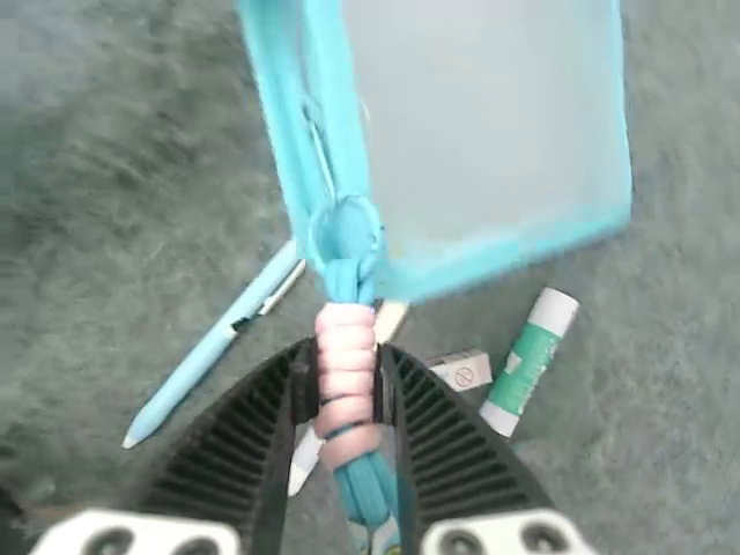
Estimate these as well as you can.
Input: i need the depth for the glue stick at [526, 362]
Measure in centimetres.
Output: roughly 28.5 cm
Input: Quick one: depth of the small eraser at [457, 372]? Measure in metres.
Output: roughly 0.283 m
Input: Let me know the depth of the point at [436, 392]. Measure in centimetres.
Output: roughly 11.3 cm
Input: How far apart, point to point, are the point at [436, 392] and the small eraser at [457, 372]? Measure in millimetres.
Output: roughly 176 mm
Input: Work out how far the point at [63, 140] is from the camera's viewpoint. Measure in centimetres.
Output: roughly 24.3 cm
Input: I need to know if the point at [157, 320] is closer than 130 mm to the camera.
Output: no
